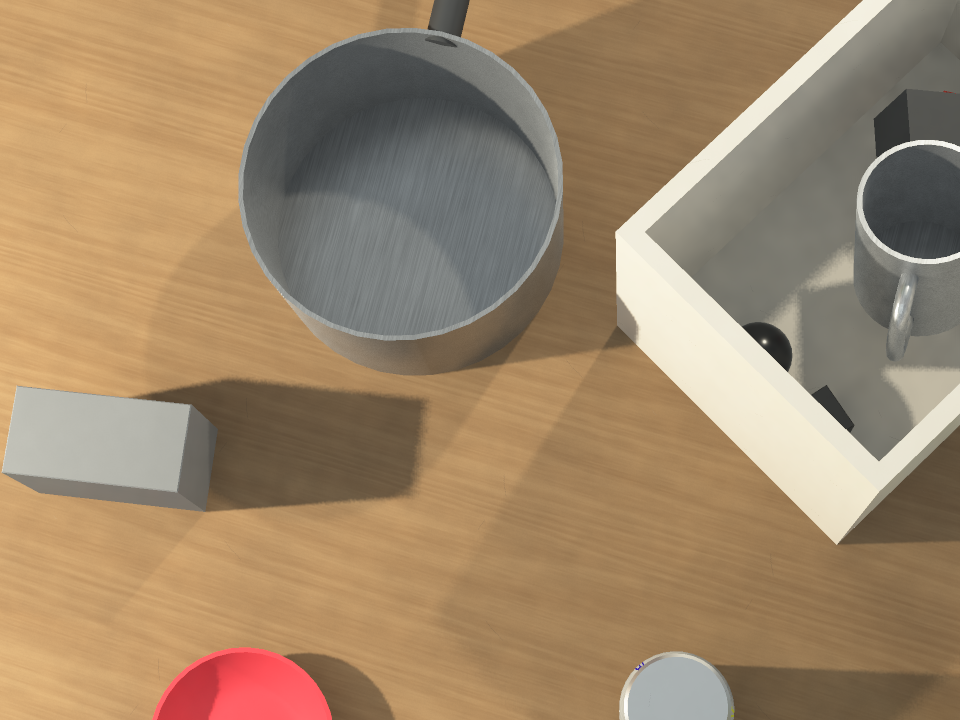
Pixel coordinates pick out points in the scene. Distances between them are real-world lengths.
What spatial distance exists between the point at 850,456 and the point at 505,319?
0.270m

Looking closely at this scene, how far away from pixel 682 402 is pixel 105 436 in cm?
36.8

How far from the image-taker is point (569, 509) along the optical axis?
129.9 centimetres

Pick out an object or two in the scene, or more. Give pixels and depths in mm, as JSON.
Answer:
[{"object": "pot", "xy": [406, 197], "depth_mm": 1348}]

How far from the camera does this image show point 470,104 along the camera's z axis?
1354 millimetres

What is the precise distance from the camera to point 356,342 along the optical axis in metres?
1.239

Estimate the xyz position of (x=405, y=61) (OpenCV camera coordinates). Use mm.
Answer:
(-48, -192, 1300)

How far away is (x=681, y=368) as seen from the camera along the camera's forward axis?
125.6 cm

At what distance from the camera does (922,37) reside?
128.4 cm

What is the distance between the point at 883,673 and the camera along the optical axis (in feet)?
4.143

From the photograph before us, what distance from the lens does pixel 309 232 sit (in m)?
1.347

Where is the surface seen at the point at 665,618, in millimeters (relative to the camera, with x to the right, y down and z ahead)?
(118, 164, 1280)

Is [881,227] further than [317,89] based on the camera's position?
No

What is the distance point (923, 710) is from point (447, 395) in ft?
1.185

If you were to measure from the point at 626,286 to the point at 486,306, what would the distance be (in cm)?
15.2

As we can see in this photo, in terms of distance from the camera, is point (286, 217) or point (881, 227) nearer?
point (881, 227)

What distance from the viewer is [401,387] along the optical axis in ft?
4.344

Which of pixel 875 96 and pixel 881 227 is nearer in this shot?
pixel 881 227
